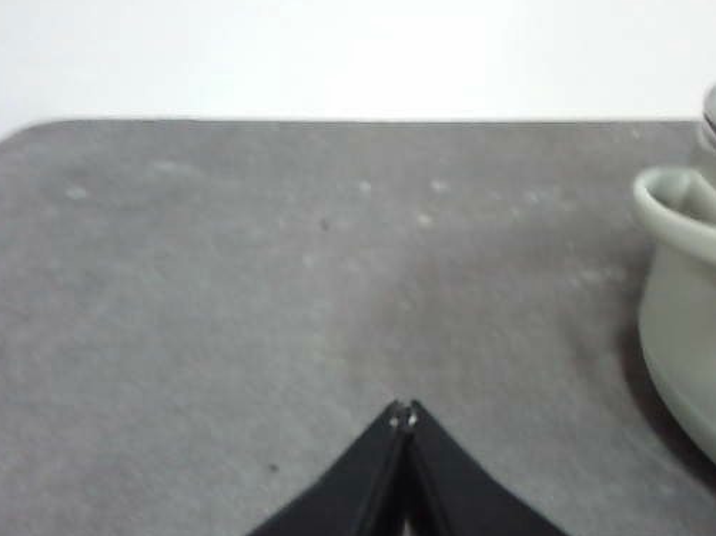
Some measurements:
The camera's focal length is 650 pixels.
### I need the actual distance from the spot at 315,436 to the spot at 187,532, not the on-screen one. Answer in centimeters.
Straight line: 6.8 cm.

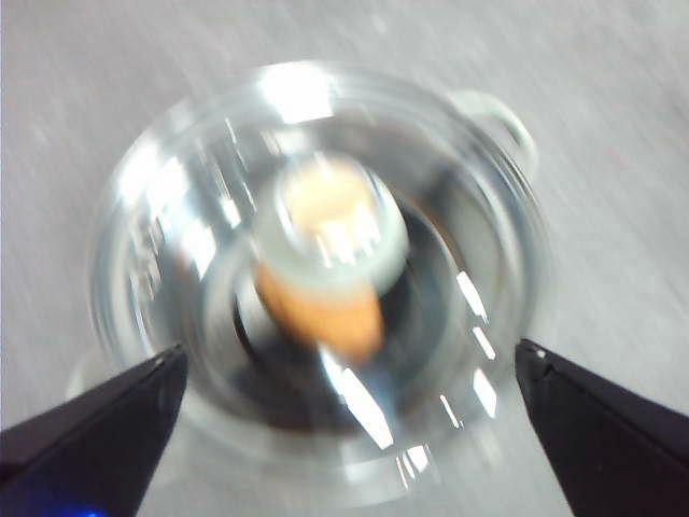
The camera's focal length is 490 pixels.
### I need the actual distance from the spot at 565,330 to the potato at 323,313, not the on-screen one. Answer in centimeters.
Straight line: 22.8 cm.

